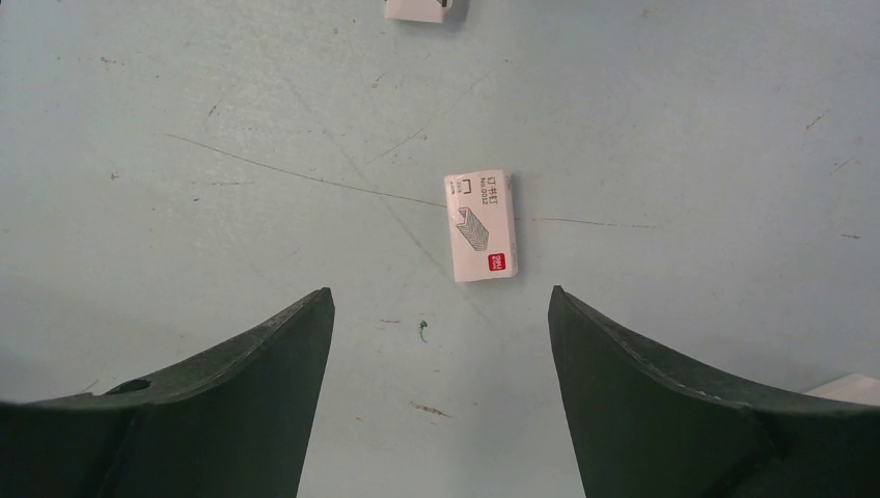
Which way, and how far, should the hand shift sideways to be centered on the small white box at x=477, y=191 in m?
=> Right by 0.019 m.
How much approach distance remains between the fingertips and the small white box at x=477, y=191 in m?
=> About 0.080 m.
